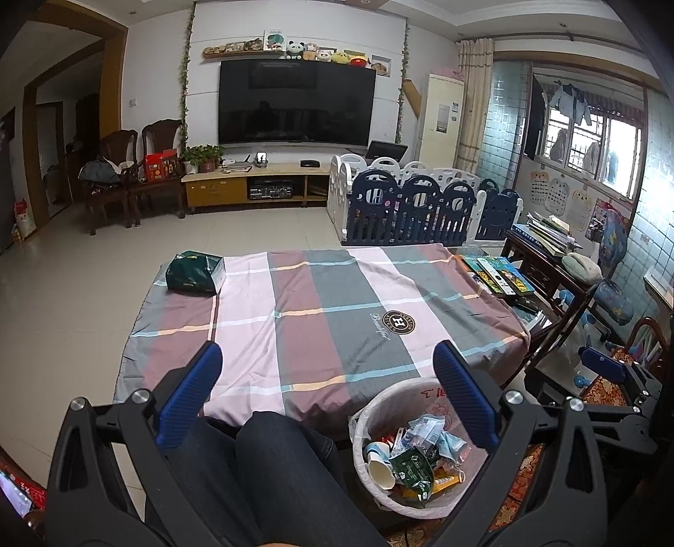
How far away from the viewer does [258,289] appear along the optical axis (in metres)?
0.676

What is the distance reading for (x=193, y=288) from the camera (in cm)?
62.5

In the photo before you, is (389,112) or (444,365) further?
(389,112)

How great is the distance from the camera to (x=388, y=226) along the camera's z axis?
1.936 metres

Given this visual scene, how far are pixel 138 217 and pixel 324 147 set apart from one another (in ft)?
7.165

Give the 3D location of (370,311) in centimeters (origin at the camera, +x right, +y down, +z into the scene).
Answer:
(11.0, 10.3, 63.6)

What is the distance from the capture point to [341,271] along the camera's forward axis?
780 millimetres

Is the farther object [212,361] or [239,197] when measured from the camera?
[239,197]

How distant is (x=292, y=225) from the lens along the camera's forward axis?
2259 millimetres

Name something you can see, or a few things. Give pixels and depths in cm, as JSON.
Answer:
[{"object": "dark green packet", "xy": [193, 274], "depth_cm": 61.8}, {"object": "checked tablecloth", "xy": [320, 303], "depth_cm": 65.1}]

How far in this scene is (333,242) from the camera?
2047 millimetres

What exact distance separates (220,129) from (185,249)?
56.41 inches

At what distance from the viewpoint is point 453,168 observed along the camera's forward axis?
8.631 feet

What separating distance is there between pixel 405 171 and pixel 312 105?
1.230m

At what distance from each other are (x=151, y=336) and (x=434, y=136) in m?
3.045

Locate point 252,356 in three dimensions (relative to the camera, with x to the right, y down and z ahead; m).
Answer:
(-0.148, 0.175, 0.489)

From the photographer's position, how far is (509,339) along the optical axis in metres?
0.551

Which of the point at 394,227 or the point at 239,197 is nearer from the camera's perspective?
the point at 394,227
